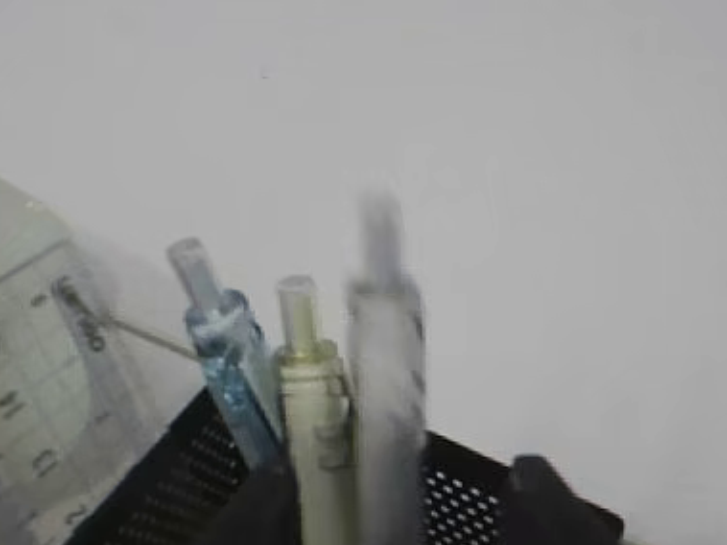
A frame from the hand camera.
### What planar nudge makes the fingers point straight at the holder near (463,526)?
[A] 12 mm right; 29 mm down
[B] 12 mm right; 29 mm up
[A]

